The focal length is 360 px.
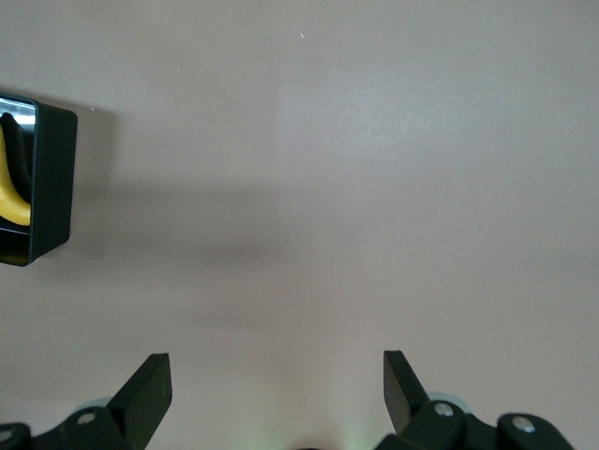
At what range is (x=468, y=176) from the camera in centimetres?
58.2

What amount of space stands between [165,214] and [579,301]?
0.727 meters

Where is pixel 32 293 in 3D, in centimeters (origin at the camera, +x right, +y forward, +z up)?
(-48.9, 65.0, -12.2)

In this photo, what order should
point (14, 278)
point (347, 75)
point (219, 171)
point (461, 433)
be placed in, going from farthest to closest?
point (14, 278) > point (219, 171) > point (347, 75) > point (461, 433)

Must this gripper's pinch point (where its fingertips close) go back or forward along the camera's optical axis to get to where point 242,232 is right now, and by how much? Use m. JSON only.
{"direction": "forward", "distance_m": 0.450}

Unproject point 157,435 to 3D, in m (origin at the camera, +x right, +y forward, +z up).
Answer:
(-0.284, 0.706, -0.411)

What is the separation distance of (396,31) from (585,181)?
0.386m

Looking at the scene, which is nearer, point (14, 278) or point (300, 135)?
point (300, 135)

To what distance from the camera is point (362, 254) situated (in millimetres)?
615

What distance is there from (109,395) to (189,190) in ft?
1.423

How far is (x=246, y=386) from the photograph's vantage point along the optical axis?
67.6 cm

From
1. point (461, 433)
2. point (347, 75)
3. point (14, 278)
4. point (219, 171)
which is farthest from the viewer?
point (14, 278)

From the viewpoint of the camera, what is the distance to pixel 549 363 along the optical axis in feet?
2.121

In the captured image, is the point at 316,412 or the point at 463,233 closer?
the point at 463,233

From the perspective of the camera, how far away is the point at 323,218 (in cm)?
60.5

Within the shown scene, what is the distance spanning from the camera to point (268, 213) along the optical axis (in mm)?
605

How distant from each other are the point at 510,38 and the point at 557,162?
206mm

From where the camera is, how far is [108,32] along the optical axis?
55.2 cm

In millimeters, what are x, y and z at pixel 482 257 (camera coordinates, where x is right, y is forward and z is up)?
(306, 609, -52)

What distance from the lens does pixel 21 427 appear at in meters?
0.098

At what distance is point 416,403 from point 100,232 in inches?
25.15

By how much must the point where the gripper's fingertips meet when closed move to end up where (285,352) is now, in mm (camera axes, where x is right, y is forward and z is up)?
(-18, 495, -170)

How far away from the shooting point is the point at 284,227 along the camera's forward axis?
609mm

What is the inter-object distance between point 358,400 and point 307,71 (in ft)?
1.919

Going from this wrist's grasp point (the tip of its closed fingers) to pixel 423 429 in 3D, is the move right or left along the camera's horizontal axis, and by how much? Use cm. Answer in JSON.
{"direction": "right", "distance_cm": 4.4}

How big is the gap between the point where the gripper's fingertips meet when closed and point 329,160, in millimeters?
455

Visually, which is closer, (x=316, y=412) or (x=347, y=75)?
(x=347, y=75)
